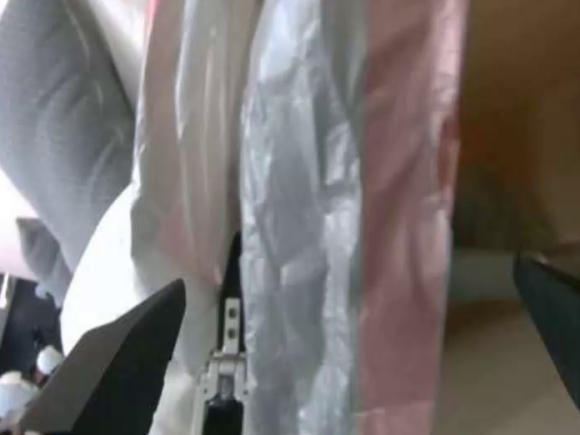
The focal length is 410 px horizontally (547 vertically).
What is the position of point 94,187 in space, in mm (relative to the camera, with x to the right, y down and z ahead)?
(-293, -34, 630)

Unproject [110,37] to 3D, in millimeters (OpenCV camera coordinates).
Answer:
(-287, -217, 677)

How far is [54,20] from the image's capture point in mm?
637

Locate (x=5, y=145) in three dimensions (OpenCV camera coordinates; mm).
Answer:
(-459, -87, 688)

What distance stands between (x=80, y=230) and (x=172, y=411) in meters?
0.32

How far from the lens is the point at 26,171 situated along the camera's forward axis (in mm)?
680

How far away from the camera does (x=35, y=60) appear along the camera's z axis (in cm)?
63.6

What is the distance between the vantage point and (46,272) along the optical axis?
4.117 feet

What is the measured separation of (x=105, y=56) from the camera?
2.236 ft

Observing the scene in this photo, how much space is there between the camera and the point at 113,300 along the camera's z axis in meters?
0.42

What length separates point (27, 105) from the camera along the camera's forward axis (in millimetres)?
644

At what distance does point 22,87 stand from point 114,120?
13.3 centimetres

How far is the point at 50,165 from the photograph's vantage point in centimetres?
64.9

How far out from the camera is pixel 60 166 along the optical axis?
0.64 metres
